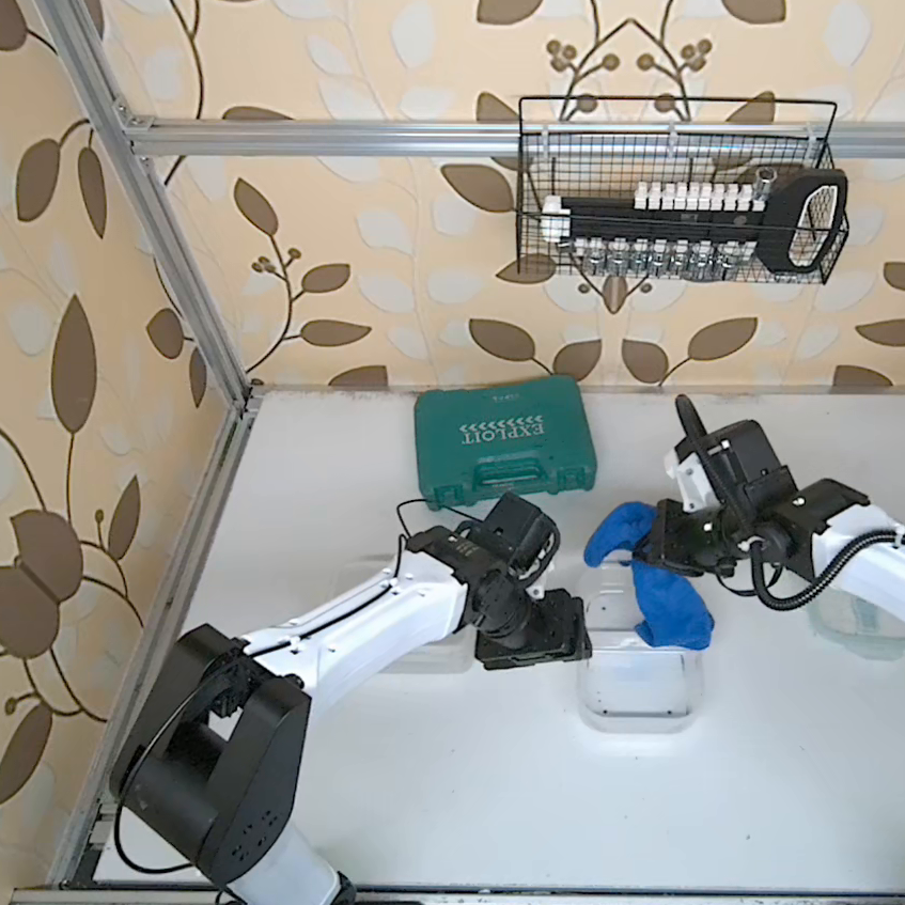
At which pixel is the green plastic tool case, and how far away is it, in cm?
(515, 438), 110.2 cm
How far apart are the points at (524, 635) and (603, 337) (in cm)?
57.1
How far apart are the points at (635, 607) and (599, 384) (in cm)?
48.4
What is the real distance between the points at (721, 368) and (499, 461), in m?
0.395
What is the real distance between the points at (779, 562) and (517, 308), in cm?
63.5
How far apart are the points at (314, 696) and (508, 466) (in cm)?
63.5
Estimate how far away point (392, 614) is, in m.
0.556
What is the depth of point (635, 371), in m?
1.251
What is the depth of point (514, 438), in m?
1.102
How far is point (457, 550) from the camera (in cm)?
64.9
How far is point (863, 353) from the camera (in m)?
1.210
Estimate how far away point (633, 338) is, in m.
1.191
